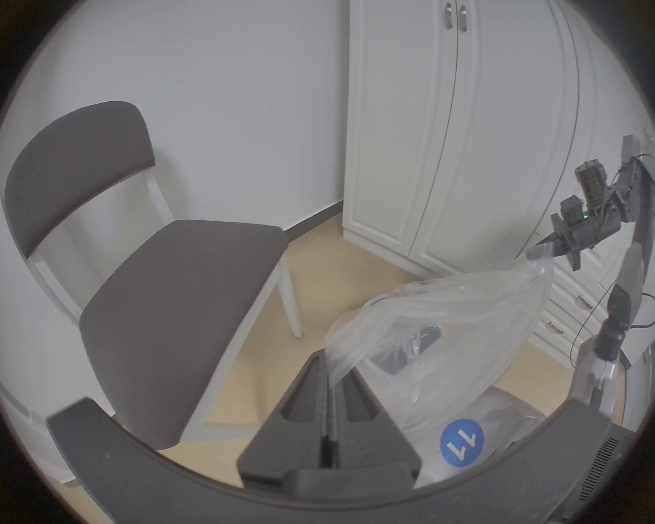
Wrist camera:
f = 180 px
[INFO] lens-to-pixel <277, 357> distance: 550 millimetres
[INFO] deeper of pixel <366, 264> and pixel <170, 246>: Pixel <366, 264>
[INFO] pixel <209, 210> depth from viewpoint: 581 millimetres
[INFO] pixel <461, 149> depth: 417 millimetres
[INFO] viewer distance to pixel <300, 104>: 610 millimetres
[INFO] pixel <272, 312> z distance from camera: 684 millimetres
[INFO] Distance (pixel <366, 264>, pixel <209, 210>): 750 millimetres
